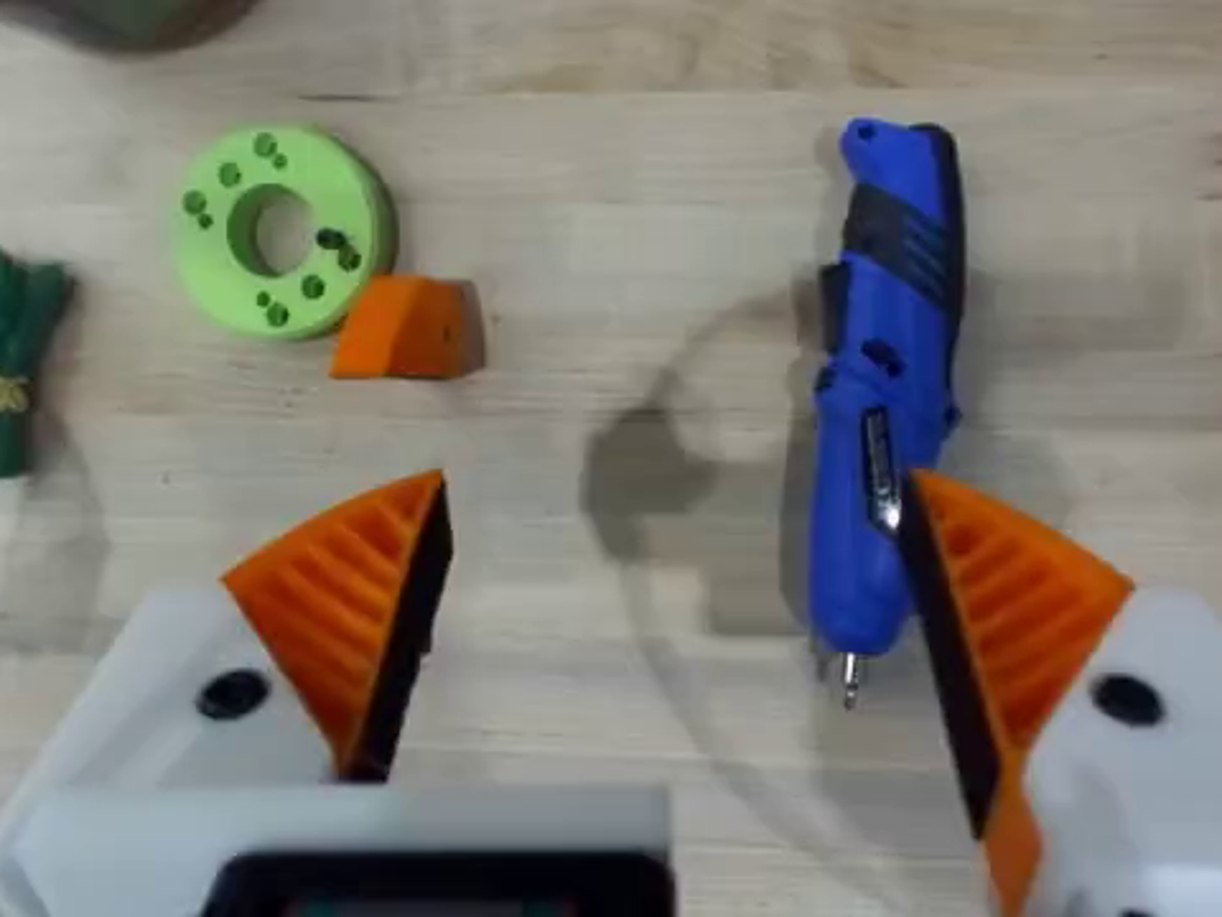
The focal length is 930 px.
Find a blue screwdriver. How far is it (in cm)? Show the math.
Location: (894, 278)
Edge pixels: (875, 657), (900, 125)
Size in pixels = sqrt((900 - 875)**2 + (657 - 125)**2) = 533 px
Real size ~ 19.9 cm
Distance = focal length * real size / size in pixels = 930 * 19.9 / 533 = 34.7 cm
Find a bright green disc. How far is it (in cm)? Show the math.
Location: (268, 164)
Edge pixels: (176, 233), (393, 233)
Size in pixels = 393 - 176 = 217 px
Real size ~ 8.9 cm
Distance = focal length * real size / size in pixels = 930 * 8.9 / 217 = 38.1 cm
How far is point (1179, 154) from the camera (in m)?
0.369
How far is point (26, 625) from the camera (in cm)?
42.5
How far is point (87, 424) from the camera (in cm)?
41.6
